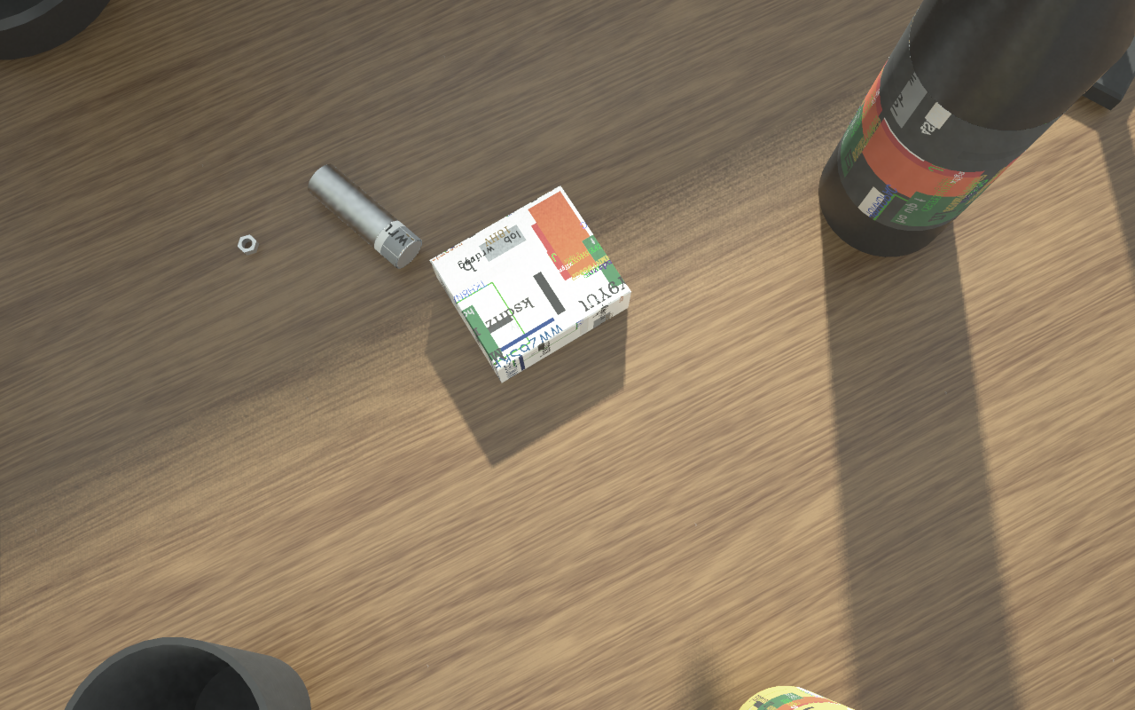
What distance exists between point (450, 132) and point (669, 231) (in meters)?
0.143

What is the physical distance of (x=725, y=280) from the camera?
0.527 m

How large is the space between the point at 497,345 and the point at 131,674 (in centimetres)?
22.5

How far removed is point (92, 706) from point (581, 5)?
45.5 cm

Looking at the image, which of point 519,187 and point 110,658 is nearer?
point 110,658

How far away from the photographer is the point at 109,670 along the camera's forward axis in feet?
1.246

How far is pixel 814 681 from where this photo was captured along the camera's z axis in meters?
0.474

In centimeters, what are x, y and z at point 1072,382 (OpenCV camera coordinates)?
(27.8, 1.5, 51.2)

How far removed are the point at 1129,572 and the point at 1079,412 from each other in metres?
0.087

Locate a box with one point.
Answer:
(531, 283)

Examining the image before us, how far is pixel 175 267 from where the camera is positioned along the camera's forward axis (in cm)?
53.1

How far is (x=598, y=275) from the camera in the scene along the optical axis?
497 mm

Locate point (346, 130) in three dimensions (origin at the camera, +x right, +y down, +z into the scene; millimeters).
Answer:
(-131, -133, 551)

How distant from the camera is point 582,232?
0.503 meters

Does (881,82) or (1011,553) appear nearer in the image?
(881,82)

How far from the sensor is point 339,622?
48.2 cm

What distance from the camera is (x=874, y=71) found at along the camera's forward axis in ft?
1.836

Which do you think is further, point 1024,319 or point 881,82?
point 1024,319
